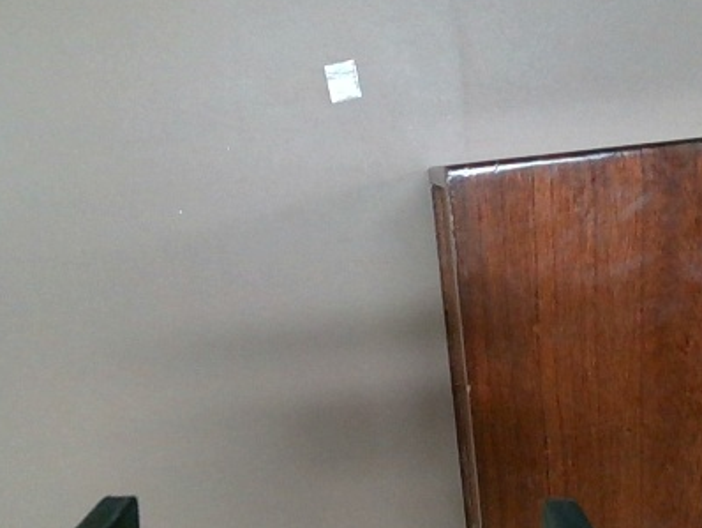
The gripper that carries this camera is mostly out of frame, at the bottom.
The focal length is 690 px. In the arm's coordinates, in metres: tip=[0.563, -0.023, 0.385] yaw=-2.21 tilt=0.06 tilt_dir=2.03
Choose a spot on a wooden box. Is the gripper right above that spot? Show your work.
Wooden box: pixel (695, 391)
Spot straight below the gripper: (385, 265)
Gap right in the picture: about 0.162 m
Gap up in the picture: about -0.035 m
Picture right, in the arm's axes = (cos(yaw), sin(yaw)) = (cos(-2.21), sin(-2.21)) = (-0.597, -0.803)
Picture up, in the arm's axes = (-sin(yaw), cos(yaw)) = (0.803, -0.597)
Move = gap right * picture right + gap up * picture up = 0.162 * (-0.597, -0.803) + (-0.035) * (0.803, -0.597) = (-0.125, -0.109) m
New position = tip + move = (0.563, -0.023) + (-0.125, -0.109) = (0.438, -0.132) m
Length of the move = sqrt((-0.125)^2 + (-0.109)^2) = 0.166 m
Lined up (within 0.02 m)? 0.166 >= 0.02, so no
